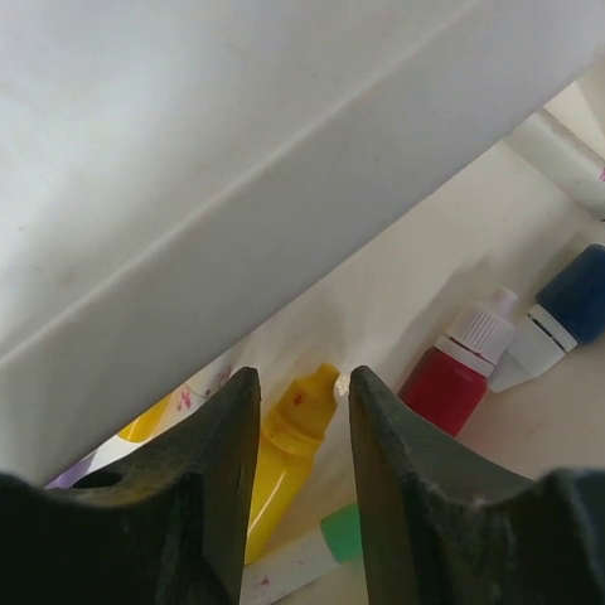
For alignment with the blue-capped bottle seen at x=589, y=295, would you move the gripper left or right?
Right, as far as I can tell.
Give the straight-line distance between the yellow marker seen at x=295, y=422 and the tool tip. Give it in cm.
That's about 1.3 centimeters.
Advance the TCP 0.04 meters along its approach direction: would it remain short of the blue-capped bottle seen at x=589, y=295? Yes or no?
No
